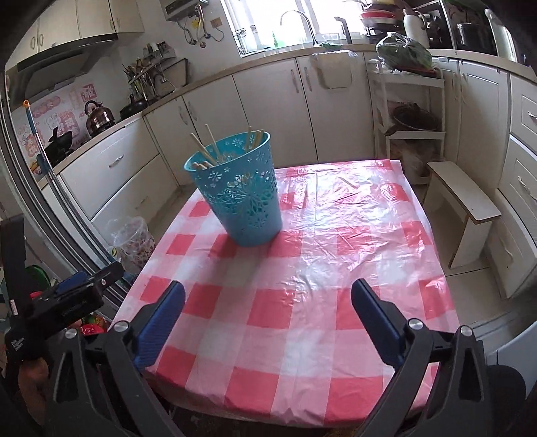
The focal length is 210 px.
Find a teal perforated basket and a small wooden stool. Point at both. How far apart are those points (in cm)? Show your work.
Teal perforated basket: at (239, 188), depth ~ 26.8 cm
Small wooden stool: at (442, 184), depth ~ 58.7 cm
Gap in the image plane ~ 73.5 cm
Depth gap = 58.7 - 26.8 = 31.9 cm
Distance = sqrt(gap in the image plane**2 + depth gap**2) = sqrt(73.5**2 + 31.9**2) = 80.1 cm
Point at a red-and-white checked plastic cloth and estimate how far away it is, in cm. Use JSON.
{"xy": [269, 340], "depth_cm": 21.7}
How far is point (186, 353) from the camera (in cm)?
22.0
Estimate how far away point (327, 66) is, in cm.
72.8
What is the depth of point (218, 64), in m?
1.285
